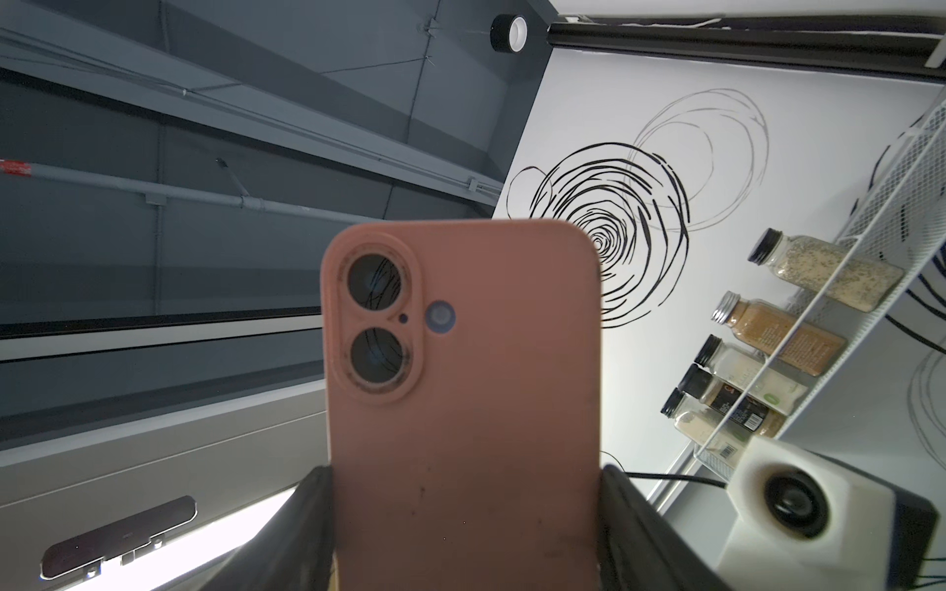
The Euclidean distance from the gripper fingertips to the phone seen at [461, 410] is 2.6 cm.
